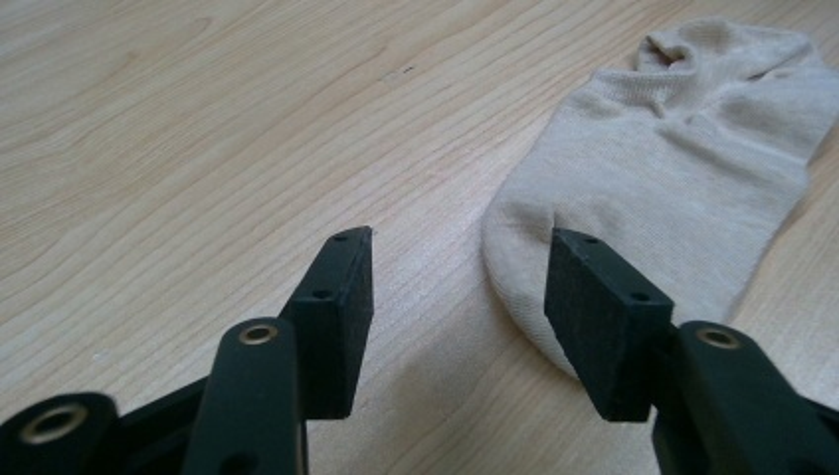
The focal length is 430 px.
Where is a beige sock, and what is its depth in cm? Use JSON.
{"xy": [661, 169], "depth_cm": 15.8}
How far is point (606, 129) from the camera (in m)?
0.170
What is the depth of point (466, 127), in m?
0.177
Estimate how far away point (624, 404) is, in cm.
7.3
